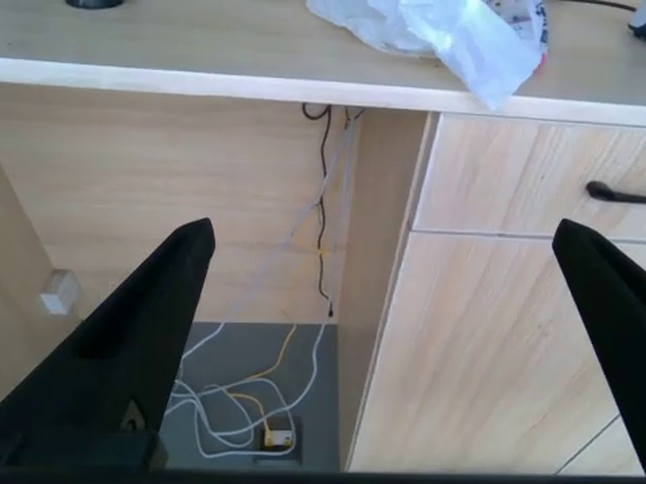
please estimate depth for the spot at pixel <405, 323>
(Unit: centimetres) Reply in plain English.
It's about 54.9 centimeters away.
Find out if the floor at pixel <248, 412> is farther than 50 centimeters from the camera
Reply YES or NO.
YES.
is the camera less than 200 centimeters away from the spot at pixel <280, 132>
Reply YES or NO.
YES.
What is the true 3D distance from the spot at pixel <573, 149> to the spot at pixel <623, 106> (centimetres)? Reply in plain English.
Close to 4.9 centimeters.
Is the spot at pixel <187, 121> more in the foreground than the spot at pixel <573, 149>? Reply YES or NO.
NO.
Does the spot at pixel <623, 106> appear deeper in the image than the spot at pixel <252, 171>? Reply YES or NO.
NO.
